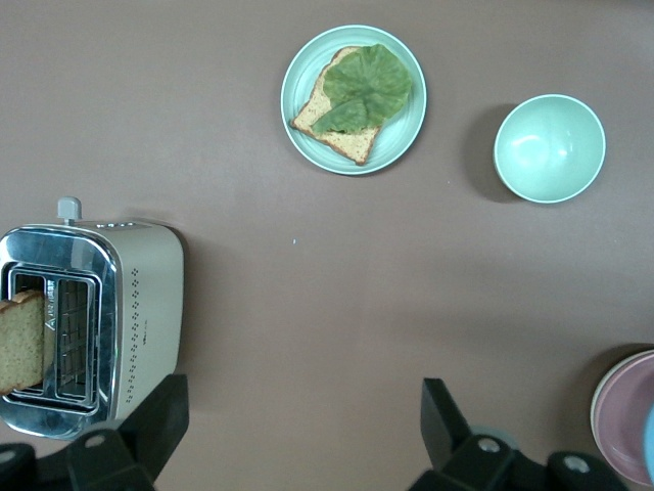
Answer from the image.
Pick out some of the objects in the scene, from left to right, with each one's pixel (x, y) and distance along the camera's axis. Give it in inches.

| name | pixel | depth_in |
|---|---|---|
| bread slice | [21, 318] | 17.0 |
| silver toaster | [112, 292] | 17.1 |
| bread slice | [358, 146] | 21.5 |
| green lettuce leaf | [370, 85] | 20.8 |
| mint green plate | [395, 137] | 21.9 |
| mint green bowl | [549, 148] | 21.1 |
| pink plate | [622, 401] | 21.2 |

